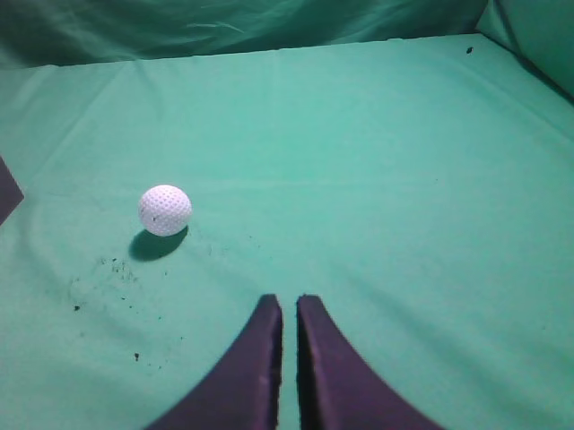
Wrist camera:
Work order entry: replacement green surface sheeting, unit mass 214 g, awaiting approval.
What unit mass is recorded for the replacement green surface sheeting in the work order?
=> 214 g
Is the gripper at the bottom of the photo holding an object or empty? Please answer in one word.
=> Empty
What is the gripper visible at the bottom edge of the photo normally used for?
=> It is normally used for grasping and moving objects.
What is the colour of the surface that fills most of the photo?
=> The surface is green.
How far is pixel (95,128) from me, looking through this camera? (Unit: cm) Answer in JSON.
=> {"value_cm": 51.2}
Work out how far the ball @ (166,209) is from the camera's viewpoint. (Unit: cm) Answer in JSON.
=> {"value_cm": 32.2}
